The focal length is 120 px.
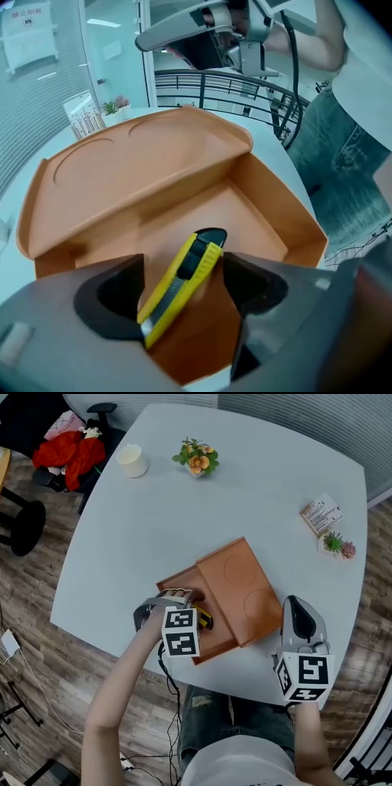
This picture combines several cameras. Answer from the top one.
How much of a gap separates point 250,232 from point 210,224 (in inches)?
1.97

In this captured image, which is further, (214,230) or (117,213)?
(214,230)

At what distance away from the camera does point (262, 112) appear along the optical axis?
7.840 ft

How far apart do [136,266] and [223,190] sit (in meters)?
0.131

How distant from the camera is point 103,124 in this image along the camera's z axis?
257mm

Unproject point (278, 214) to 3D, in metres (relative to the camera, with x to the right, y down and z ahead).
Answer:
(0.097, 0.022, 0.122)

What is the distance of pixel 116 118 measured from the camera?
0.257 meters

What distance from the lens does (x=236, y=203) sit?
0.147m

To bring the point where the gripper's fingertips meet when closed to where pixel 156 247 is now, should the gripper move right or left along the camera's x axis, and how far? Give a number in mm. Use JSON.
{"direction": "left", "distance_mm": 35}

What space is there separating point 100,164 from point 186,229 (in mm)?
111

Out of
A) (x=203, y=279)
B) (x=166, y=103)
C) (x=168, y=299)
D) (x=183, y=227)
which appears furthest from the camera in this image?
(x=166, y=103)

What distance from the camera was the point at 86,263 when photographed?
0.080 metres

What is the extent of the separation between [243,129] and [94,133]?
0.618 feet

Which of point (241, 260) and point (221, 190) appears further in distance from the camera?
point (221, 190)

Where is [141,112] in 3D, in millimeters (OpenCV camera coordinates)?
(-198, -316, 350)

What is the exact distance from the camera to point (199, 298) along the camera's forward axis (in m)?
0.087

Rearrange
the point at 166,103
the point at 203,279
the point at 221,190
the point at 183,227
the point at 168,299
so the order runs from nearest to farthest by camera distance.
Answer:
the point at 168,299, the point at 203,279, the point at 183,227, the point at 221,190, the point at 166,103

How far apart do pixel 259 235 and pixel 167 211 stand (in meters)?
0.113

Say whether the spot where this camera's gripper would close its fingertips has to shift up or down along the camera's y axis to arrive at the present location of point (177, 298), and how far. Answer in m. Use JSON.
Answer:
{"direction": "down", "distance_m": 0.023}

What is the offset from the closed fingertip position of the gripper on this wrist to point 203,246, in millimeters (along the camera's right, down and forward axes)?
(11, -12, -17)

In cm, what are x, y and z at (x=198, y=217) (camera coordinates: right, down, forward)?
(0.3, 2.5, 13.1)

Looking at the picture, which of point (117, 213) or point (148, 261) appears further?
point (148, 261)

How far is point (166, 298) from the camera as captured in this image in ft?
0.222

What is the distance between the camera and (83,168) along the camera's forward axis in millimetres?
83

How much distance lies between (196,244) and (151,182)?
6.1 centimetres

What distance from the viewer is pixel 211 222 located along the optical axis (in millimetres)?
129

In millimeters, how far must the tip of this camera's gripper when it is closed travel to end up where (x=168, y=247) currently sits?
23
